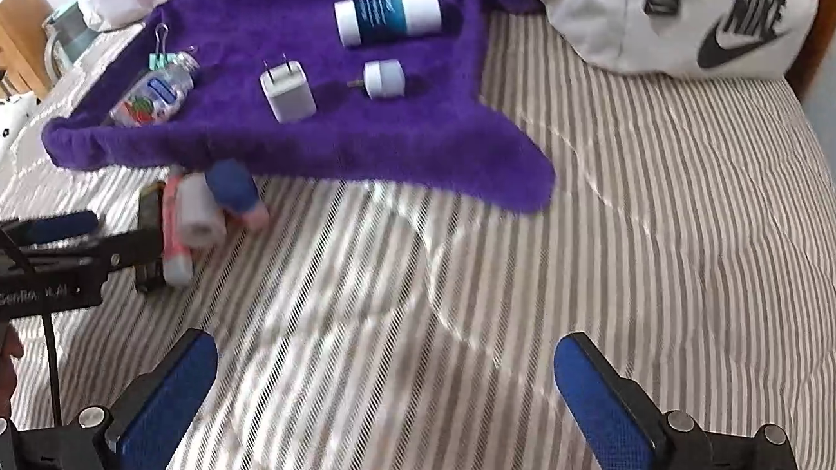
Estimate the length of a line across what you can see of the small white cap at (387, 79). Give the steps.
Physical span ≈ 2.6 cm
Edge pixels: (362, 81), (405, 78)
Span in the image = √((405 − 362)² + (81 − 78)²) = 43 px
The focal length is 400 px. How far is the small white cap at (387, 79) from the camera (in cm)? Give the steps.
Depth = focal length × physical span / span in the image = 400 × 2.6 / 43 = 24.2 cm
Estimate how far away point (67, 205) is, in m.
0.253
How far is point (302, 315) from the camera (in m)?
0.183
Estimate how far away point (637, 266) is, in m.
0.172
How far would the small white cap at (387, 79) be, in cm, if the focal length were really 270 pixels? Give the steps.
Depth = focal length × physical span / span in the image = 270 × 2.6 / 43 = 16.3 cm
